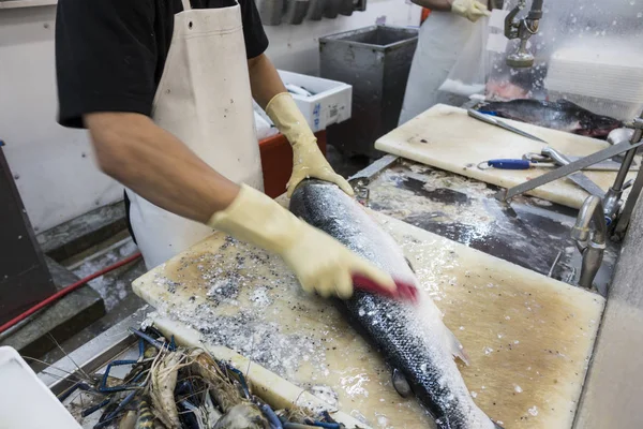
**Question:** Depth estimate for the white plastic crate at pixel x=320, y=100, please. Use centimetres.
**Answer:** 202.2 cm

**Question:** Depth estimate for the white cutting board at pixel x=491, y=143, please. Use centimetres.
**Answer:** 149.3 cm

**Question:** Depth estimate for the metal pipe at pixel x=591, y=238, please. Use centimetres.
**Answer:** 104.9 cm

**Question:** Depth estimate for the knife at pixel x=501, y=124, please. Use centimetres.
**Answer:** 157.0 cm

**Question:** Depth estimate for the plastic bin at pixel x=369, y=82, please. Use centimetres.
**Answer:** 248.4 cm

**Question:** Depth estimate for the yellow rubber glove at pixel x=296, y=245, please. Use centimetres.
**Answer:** 97.4 cm

